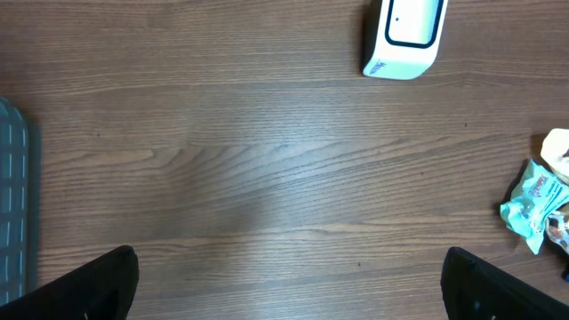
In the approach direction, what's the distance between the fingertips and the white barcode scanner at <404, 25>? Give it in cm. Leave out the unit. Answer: 34.6
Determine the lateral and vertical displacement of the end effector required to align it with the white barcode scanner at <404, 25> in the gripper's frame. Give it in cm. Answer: 15.4 to the right; 6.7 up
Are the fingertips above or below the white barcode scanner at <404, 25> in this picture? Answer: below
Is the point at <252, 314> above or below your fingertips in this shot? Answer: below
